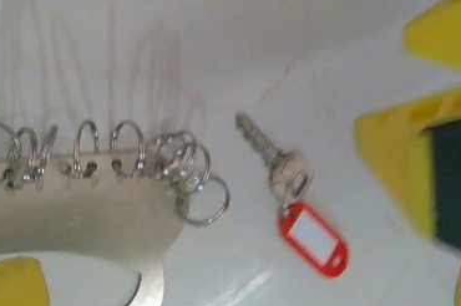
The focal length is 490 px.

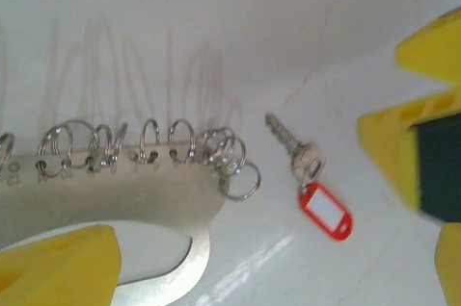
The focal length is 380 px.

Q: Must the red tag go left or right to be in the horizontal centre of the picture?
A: Left
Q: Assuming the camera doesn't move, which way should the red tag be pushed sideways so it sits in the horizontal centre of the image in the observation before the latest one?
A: Left
